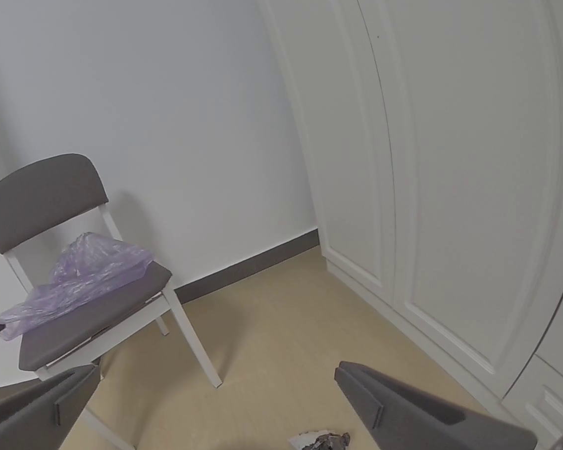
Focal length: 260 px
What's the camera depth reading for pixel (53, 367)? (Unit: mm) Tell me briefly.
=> The camera is 334 millimeters from pixel (53, 367).
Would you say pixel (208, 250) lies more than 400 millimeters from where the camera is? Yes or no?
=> Yes
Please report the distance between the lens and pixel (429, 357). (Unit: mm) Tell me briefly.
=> About 669 millimeters.
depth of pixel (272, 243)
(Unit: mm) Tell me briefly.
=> 1225 millimeters or so.
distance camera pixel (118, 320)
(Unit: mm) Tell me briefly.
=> Somewhere near 446 millimeters.
